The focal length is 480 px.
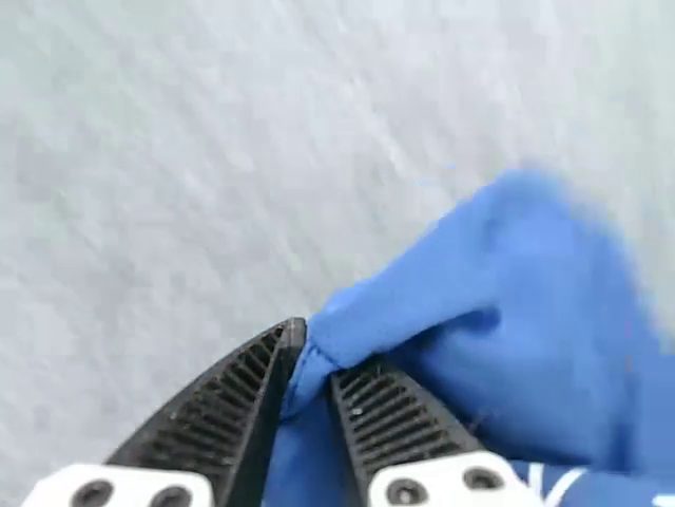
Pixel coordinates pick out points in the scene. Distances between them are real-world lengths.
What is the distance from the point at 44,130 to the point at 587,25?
25.1 centimetres

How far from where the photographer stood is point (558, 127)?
0.216m

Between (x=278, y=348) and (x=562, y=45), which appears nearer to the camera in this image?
(x=278, y=348)

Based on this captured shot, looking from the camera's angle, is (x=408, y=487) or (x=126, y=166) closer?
(x=408, y=487)

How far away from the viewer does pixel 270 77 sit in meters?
0.212

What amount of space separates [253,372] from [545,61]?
20.1cm

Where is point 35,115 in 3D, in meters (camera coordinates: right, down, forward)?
(-0.120, -0.055, 0.199)

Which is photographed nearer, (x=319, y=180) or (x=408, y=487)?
(x=408, y=487)

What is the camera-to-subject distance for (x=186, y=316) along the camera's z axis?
0.599 ft

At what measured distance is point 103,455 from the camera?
167mm

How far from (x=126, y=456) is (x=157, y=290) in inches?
4.37

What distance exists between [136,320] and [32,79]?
0.114 meters

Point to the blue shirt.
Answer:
(506, 306)

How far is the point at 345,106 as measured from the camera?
21.1 cm

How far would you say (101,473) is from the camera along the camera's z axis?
0.073 meters

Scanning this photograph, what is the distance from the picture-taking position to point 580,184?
209 mm

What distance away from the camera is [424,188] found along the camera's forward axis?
20.4 cm

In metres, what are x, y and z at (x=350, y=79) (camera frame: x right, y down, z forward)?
(0.010, -0.075, 0.214)
